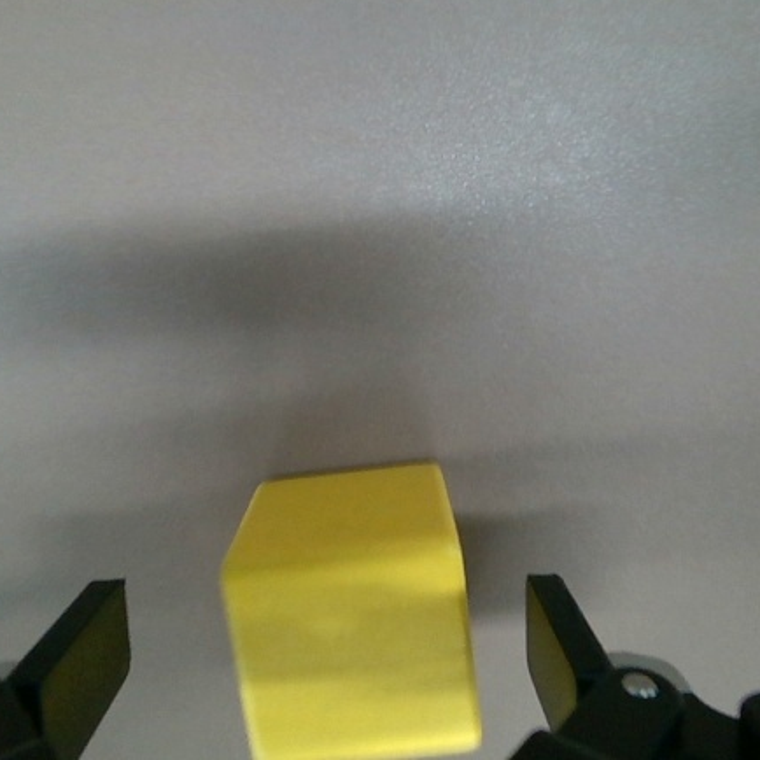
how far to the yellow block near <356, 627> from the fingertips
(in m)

~0.028 metres

